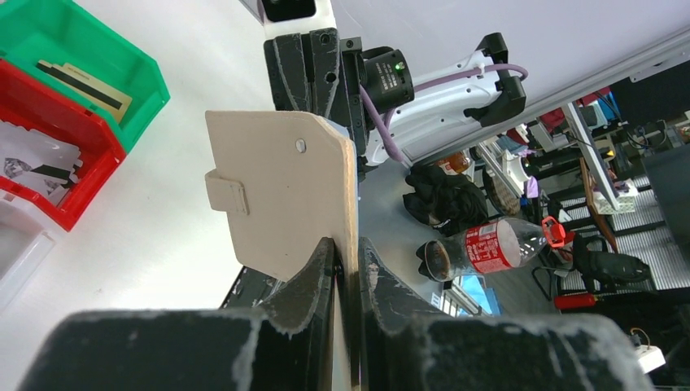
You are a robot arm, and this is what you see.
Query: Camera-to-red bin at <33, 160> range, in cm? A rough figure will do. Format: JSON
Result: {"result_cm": 41}
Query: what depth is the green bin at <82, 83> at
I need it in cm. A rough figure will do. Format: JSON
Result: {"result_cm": 47}
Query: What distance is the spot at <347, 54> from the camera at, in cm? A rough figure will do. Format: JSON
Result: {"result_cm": 29}
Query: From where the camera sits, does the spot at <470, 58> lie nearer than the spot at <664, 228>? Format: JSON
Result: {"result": true}
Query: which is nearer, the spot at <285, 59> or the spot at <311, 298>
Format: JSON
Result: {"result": "spot at <311, 298>"}
